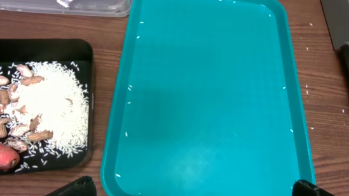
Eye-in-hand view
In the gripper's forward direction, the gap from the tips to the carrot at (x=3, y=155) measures 5.0 inches.
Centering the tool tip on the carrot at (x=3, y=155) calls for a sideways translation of 9.0 inches to the left.
